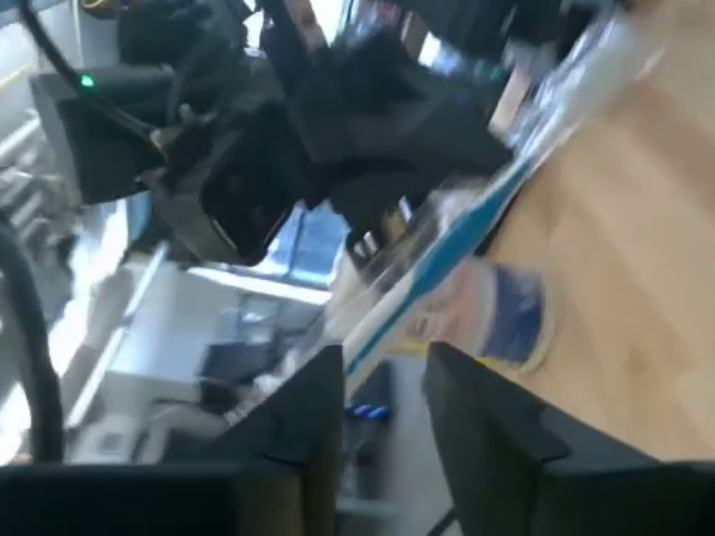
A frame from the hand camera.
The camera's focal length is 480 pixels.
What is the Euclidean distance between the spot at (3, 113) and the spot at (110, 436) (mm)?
2648mm

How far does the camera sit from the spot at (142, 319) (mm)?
4698mm

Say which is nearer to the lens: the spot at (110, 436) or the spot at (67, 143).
the spot at (67, 143)

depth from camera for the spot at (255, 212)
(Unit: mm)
214mm

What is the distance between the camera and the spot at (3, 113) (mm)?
2970mm

